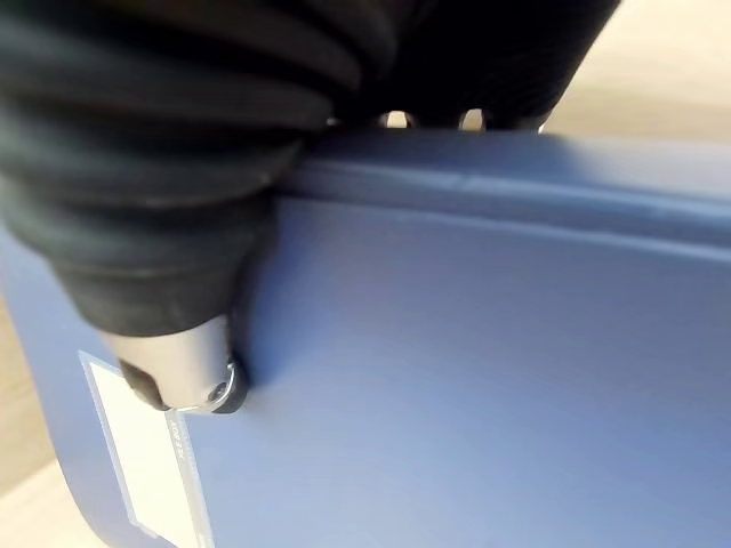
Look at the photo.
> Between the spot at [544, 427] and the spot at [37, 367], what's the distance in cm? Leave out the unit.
17.5
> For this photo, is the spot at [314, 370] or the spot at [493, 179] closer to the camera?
spot at [493, 179]
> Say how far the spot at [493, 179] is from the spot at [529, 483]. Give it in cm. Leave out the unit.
5.4
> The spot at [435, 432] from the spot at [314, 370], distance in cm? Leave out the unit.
2.7
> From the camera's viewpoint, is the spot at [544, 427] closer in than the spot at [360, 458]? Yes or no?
Yes
